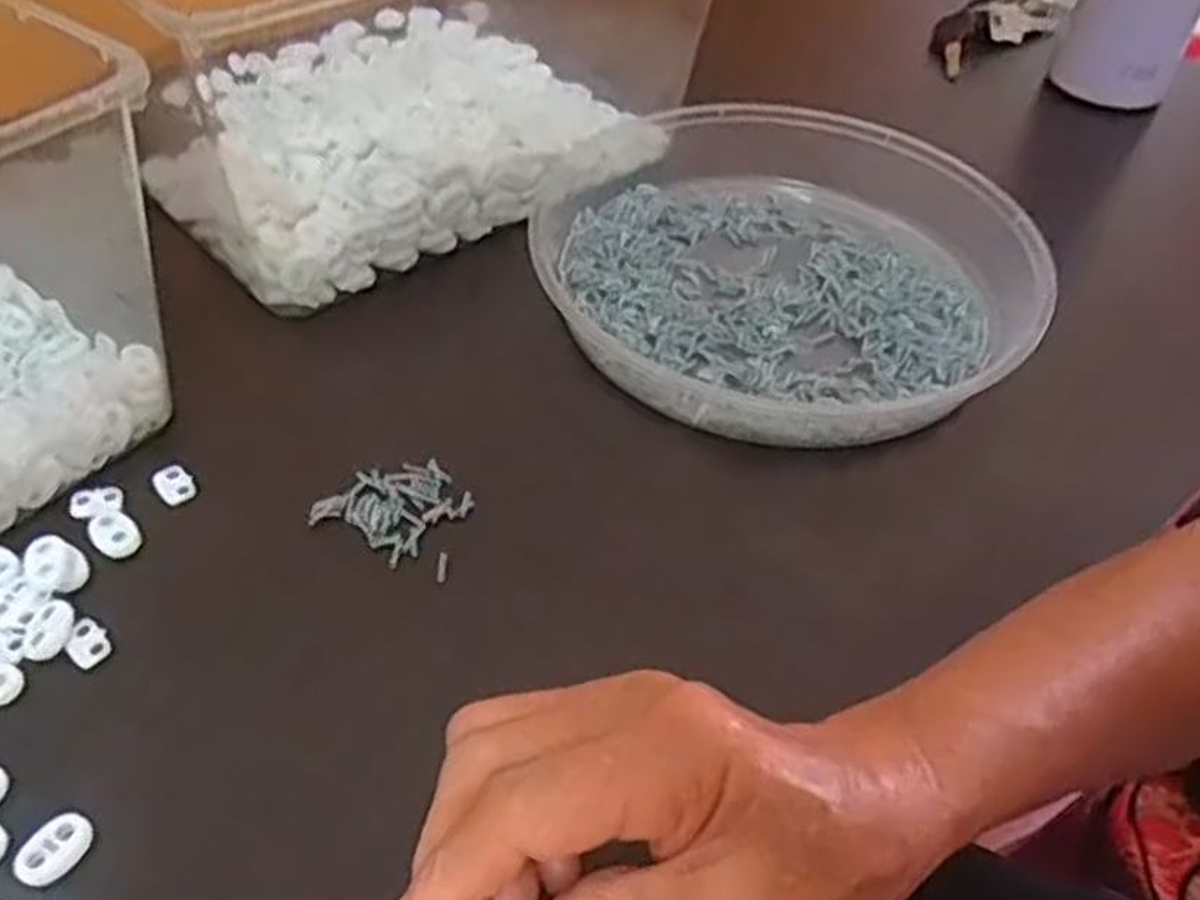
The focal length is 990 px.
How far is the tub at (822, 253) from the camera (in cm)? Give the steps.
Endpoints: (529, 223), (1048, 329)
Physical size ~ 25.4 cm
Size in the image = sqrt((1048 - 529)**2 + (329 - 223)**2) = 530 px
Distance from the camera = focal length * physical size / size in the image = 990 * 25.4 / 530 = 47.4 cm
